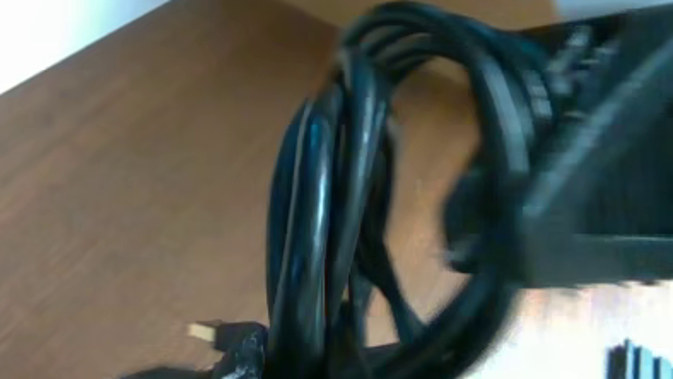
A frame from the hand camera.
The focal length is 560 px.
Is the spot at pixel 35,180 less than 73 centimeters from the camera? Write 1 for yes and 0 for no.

1

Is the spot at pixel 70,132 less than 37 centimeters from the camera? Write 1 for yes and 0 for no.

0

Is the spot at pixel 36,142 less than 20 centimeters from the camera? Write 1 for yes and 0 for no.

0

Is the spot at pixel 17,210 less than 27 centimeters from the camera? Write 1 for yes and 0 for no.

0

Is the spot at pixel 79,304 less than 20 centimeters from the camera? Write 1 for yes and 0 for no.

0

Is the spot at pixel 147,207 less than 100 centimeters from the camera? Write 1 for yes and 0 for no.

1

